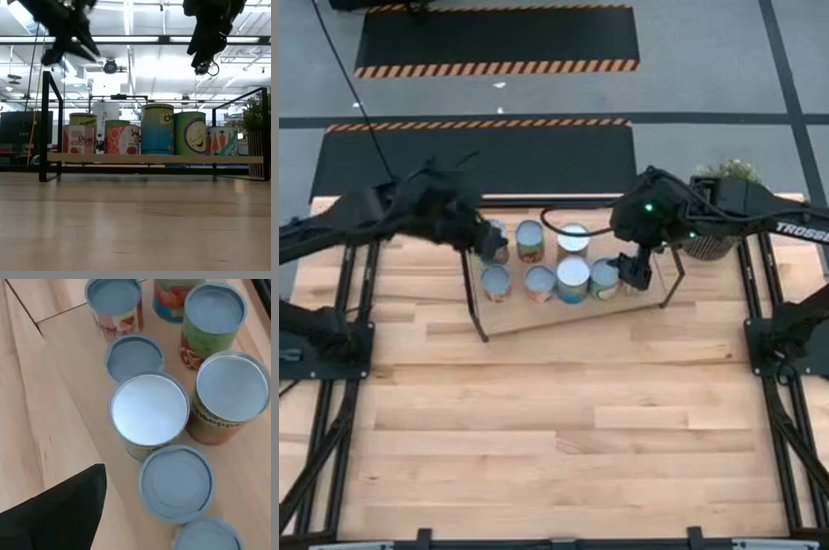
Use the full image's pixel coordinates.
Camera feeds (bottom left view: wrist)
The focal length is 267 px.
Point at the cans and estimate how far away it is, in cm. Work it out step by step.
Position in the image: (150, 409)
Edges: (116, 432), (182, 387)
Size in pixels = √((182 - 116)² + (432 - 387)²) = 80 px
True size ≈ 6.8 cm
Depth = focal length · true size / size in pixels = 267 · 6.8 / 80 = 22.7 cm
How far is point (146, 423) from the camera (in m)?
0.221
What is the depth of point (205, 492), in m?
0.224
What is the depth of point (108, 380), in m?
0.339
